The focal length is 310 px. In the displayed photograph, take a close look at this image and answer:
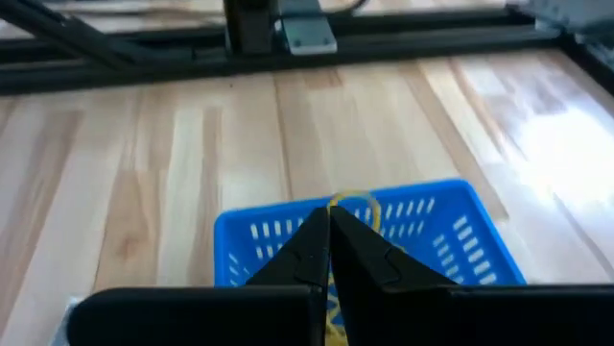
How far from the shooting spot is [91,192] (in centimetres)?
24.6

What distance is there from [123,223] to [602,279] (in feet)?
1.120

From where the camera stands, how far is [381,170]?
264 millimetres

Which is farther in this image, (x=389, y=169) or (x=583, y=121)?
(x=583, y=121)

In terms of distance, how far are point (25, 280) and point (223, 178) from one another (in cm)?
14.5

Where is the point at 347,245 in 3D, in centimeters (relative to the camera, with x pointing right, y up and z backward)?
(1.0, -1.8, -7.7)

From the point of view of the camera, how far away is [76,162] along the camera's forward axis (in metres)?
0.263

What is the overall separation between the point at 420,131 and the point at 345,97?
0.265 feet

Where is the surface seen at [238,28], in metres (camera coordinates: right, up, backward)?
(-0.065, 0.136, -0.299)

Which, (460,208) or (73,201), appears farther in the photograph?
(73,201)

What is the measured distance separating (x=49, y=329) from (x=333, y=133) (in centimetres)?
24.5

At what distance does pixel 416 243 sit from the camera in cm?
21.9

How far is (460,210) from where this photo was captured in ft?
0.621

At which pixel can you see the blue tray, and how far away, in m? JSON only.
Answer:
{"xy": [441, 226], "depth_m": 0.205}

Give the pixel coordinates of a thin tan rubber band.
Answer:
(350, 203)

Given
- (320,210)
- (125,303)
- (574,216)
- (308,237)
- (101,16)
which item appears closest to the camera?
(125,303)

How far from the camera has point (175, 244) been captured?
0.222 metres

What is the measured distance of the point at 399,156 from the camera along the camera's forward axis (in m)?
0.273

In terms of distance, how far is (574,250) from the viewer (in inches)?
8.81
